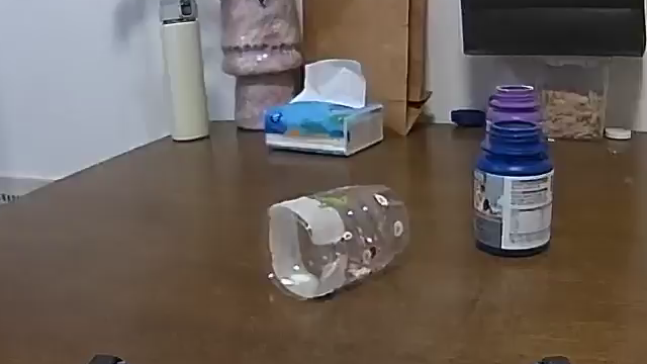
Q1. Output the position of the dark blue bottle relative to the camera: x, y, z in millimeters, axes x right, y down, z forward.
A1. (140, -19, 450)

